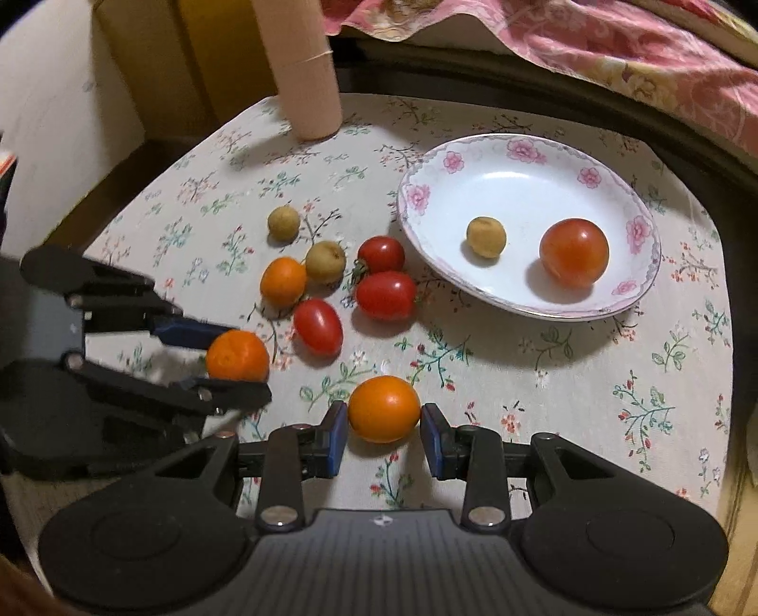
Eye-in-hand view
With y pointing up, when moving the mouse from the orange seen at (x=385, y=407) to the large tomato seen at (x=385, y=296), is the vertical offset negative or positive?
positive
If the camera pans left, does the floral plate seen at (x=527, y=182) leave the frame later or earlier than whatever is at the centre right now?
earlier
